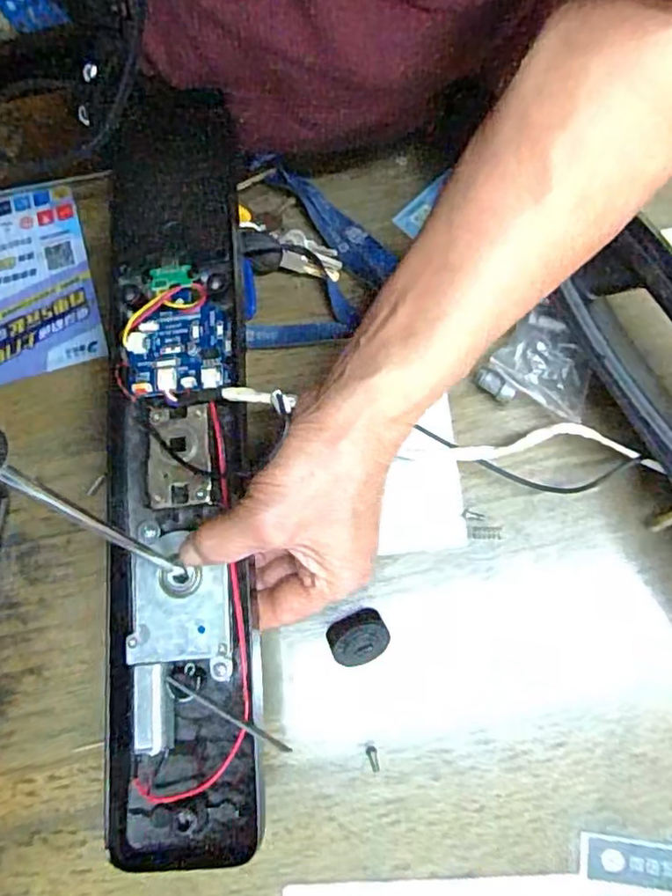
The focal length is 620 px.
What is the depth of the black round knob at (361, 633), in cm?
35.7
